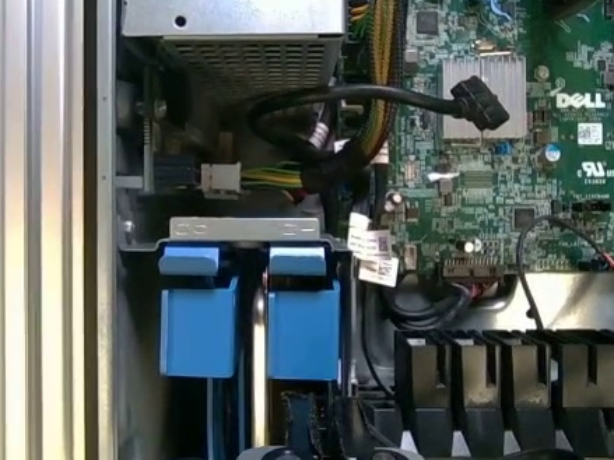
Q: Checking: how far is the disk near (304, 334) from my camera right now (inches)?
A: Roughly 6.5 in.
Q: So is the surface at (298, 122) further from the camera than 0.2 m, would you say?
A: yes
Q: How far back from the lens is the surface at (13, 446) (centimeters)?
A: Somewhere near 32.3 cm.
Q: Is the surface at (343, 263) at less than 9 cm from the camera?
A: no
